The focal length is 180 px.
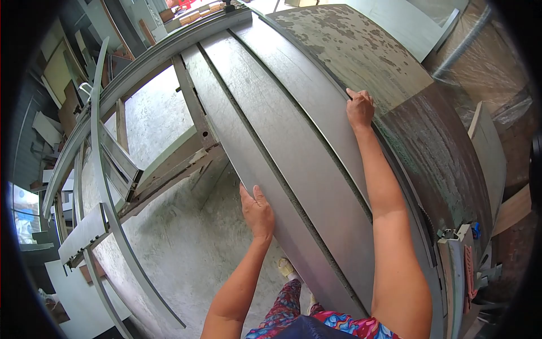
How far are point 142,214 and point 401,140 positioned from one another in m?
1.666

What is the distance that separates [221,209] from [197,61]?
3.157 ft

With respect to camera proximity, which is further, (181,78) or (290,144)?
(181,78)

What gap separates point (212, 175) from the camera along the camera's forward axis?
4.012ft

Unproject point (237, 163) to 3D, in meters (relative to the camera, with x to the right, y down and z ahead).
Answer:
(-0.094, -0.017, 0.418)

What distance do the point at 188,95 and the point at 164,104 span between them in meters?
1.207

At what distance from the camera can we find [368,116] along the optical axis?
1.228 feet

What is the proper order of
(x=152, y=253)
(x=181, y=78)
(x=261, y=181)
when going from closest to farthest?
(x=261, y=181) < (x=181, y=78) < (x=152, y=253)

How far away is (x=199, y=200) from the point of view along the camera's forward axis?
1.170 meters

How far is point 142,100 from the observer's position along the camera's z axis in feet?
4.155

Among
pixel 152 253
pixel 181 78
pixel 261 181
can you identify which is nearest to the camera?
pixel 261 181

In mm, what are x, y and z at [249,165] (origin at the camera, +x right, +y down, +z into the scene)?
(-66, -13, 418)

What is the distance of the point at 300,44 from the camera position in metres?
0.499

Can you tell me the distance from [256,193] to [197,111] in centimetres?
29.5

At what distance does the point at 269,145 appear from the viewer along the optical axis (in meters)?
0.428

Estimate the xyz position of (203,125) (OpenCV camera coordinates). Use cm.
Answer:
(-20.2, -12.4, 43.9)

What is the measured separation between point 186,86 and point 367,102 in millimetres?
540

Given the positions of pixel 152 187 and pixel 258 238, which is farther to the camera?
pixel 152 187

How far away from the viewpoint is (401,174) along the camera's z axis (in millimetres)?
393

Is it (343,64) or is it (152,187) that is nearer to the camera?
(152,187)

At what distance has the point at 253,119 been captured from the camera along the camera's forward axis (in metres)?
0.443

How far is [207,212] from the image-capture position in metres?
1.160

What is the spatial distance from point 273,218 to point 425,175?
0.478 meters
